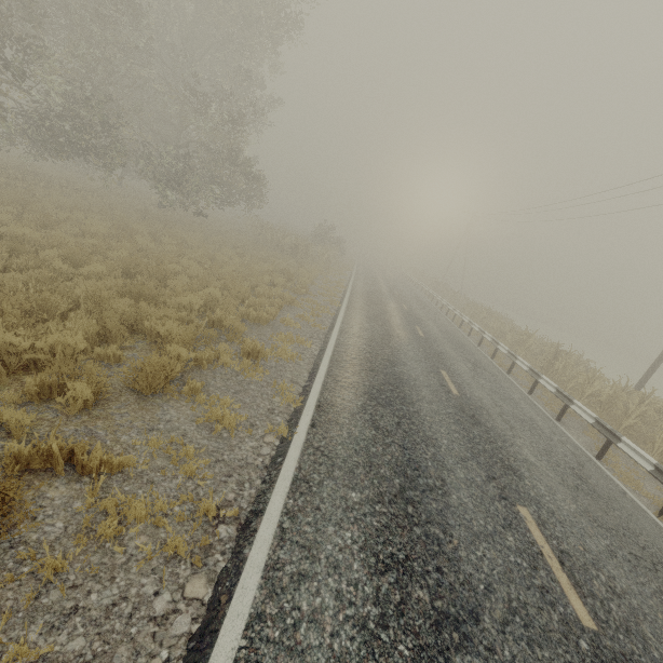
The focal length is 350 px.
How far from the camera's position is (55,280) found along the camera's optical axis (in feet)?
24.6

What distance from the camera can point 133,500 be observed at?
3426mm

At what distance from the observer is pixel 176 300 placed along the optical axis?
8532 mm

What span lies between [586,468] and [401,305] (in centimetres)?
1456

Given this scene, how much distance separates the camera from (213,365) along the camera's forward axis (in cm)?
685

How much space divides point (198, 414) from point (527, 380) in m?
14.5

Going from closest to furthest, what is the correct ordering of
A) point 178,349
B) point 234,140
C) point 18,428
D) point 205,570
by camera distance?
point 205,570
point 18,428
point 178,349
point 234,140

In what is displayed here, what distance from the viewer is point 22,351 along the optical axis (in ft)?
16.9

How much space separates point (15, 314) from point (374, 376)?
689 cm

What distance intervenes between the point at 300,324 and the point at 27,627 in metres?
9.33

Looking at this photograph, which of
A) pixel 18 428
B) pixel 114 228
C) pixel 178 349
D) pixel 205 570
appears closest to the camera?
pixel 205 570

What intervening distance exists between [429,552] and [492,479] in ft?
8.13

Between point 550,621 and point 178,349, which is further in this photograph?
point 178,349

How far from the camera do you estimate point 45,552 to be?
291 centimetres

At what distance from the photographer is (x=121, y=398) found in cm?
503

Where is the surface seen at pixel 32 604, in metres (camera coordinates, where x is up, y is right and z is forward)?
(-2.01, -2.20, 2.57)

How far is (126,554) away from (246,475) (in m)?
1.52

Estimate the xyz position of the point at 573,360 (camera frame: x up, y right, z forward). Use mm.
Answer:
(-1427, 12035, 16914)

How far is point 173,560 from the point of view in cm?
318

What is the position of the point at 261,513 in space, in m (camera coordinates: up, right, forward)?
(-2.01, -0.76, 3.82)

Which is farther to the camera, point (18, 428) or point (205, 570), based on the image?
point (18, 428)

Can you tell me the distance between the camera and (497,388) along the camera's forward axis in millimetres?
11403

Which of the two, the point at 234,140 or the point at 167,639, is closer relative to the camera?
the point at 167,639
